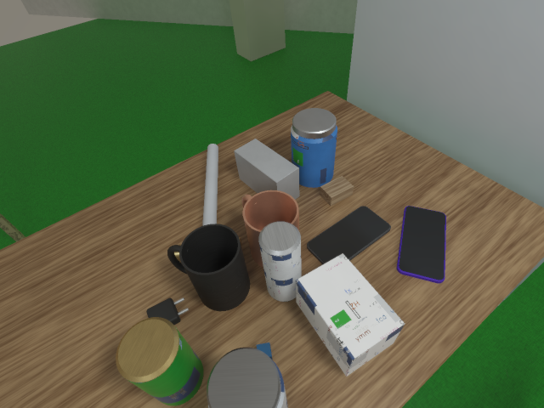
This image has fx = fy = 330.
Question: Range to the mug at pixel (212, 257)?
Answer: It's 51.4 cm away.

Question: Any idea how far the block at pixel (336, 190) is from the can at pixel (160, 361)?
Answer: It comes to 40.3 cm.

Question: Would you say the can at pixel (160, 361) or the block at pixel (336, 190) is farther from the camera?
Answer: Farther: the block

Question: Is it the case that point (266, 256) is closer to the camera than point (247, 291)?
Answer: yes

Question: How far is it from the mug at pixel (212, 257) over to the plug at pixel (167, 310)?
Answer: approx 10.1 cm

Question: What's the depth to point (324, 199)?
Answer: That's 62.0 cm.

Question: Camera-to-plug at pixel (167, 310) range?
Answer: About 47.6 cm.

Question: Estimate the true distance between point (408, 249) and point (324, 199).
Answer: Somewhere around 17.4 cm.

